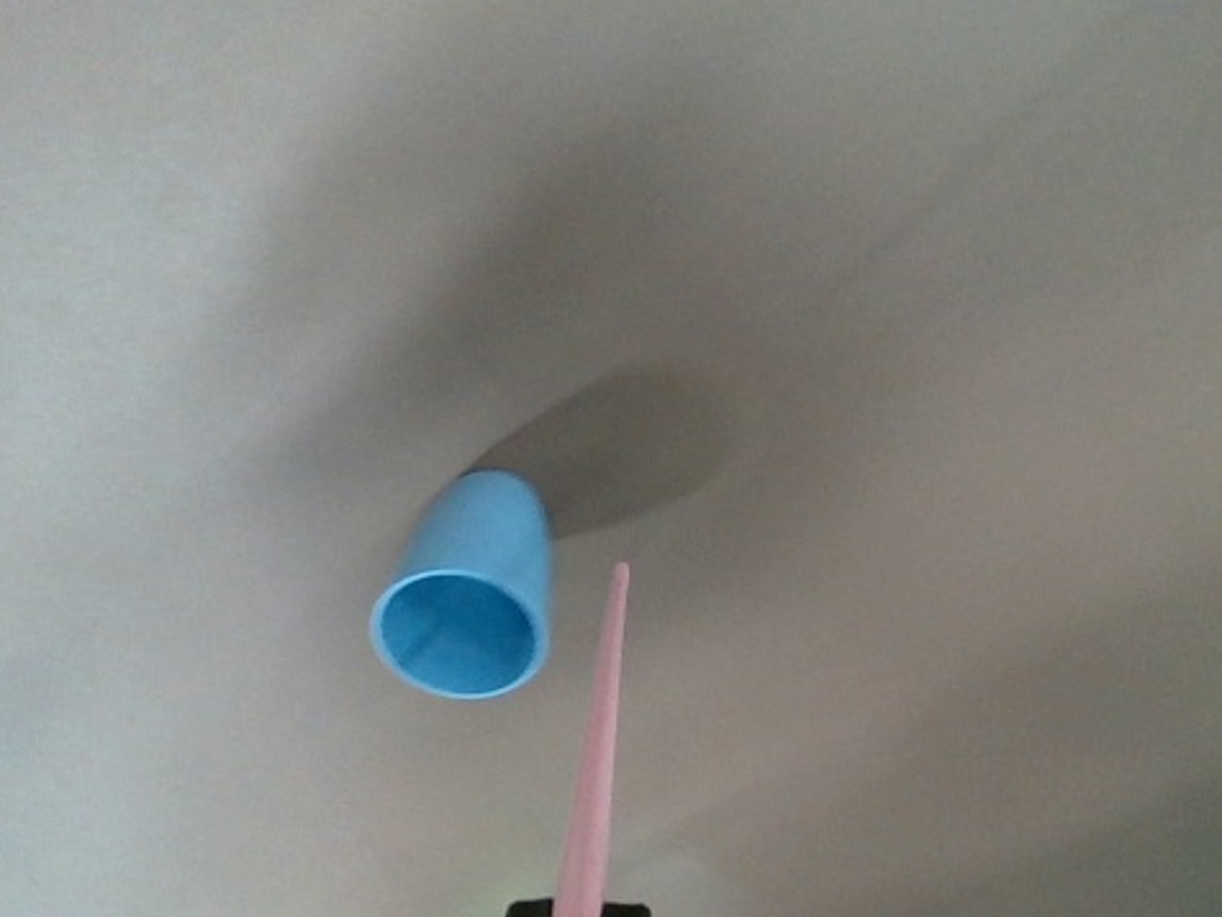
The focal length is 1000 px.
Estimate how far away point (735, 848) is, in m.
0.704
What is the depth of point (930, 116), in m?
0.403
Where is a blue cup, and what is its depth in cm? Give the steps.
Pixel: (460, 622)
Edge pixels: (462, 479), (462, 697)
Size in the image = 697 - 479 = 218 px
Physical size ≈ 10.9 cm
Distance from the camera = focal length · physical size / size in the image = 1000 · 10.9 / 218 = 50.0 cm
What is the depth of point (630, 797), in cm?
67.2
